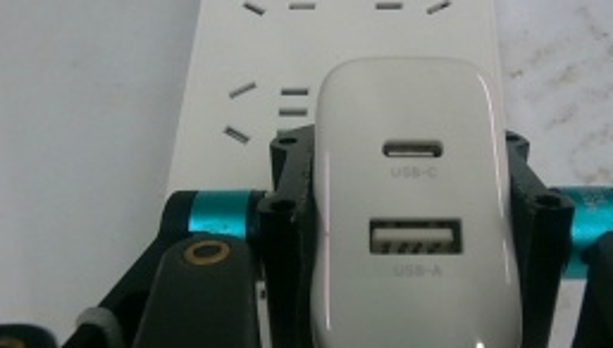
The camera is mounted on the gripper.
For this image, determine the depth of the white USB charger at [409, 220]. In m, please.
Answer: approximately 0.086 metres
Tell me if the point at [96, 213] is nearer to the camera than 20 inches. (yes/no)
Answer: yes
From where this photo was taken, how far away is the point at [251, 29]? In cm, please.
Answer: approximately 15.3 centimetres
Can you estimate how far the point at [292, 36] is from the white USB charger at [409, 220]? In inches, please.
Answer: approximately 3.2 inches
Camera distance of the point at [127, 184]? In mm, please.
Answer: approximately 170 millimetres
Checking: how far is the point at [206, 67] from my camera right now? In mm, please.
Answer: approximately 149 millimetres
